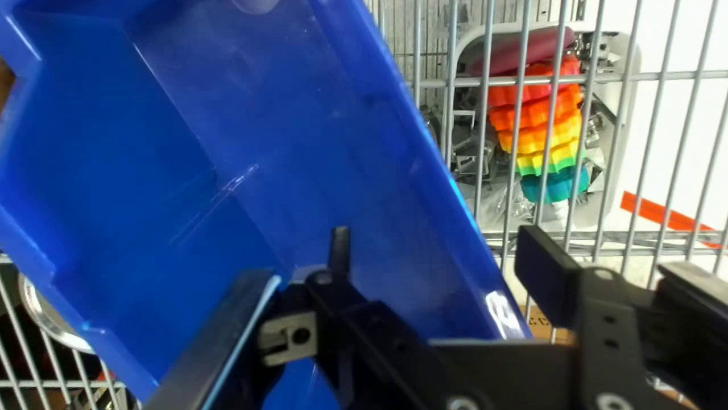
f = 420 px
**Question:** What distance is the tray at x=341, y=142 from the camera at, in cm? No need to be exact. Say it as you would aloud.
**Answer:** twenty-five centimetres

**Question:** What's the spatial distance between the tray at x=341, y=142 and pixel x=27, y=74, in cm? No need to be exact. Say it as you would aloud.
**Answer:** fifteen centimetres

**Question:** Which is further into the scene, pixel x=235, y=39 or pixel x=559, y=295?
**Answer:** pixel x=235, y=39

**Question:** How far into the scene is pixel x=240, y=339, counting from the camera, in cm? No need to be exact. Say it as you would aloud.
**Answer:** ten centimetres

